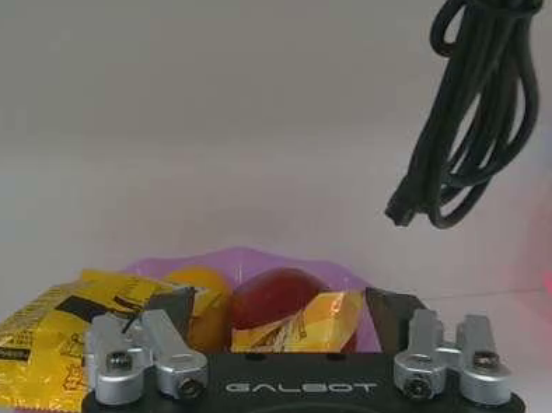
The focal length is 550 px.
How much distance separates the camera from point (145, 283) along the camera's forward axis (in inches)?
12.25

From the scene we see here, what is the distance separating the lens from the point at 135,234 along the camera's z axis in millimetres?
391

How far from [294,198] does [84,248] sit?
15.5 centimetres

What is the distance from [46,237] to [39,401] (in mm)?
165

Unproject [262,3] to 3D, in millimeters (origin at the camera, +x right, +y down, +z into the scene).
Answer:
(-9, -133, 351)

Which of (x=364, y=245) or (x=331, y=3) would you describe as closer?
(x=331, y=3)

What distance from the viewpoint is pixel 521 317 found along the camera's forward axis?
0.426 m

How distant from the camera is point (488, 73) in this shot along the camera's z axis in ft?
0.431

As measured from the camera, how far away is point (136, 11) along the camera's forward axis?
0.342 meters

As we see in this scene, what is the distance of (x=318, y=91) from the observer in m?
0.376

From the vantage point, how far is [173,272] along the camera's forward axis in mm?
376

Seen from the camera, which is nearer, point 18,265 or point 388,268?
point 18,265

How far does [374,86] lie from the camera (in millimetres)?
380

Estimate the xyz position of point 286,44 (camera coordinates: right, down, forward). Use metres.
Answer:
(0.007, -0.109, 0.362)

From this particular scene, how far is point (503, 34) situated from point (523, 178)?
0.330 metres

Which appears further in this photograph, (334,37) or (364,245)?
(364,245)

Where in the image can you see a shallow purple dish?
(248, 266)

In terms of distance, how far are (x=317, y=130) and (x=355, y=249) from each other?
0.098m
